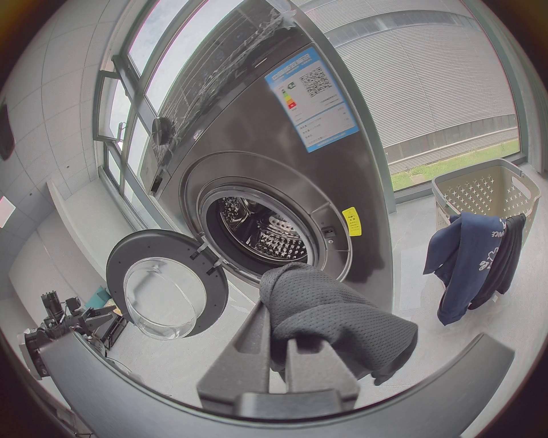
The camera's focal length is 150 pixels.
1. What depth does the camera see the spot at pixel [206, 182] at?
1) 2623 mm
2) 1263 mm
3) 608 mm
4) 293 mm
4
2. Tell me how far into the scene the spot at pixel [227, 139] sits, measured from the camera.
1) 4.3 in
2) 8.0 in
2
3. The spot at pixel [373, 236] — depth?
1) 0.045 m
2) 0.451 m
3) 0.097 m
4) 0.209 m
4
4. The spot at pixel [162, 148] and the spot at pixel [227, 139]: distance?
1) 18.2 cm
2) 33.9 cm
1
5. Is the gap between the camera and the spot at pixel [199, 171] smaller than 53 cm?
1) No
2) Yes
2
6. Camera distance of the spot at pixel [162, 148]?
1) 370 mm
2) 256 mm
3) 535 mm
2
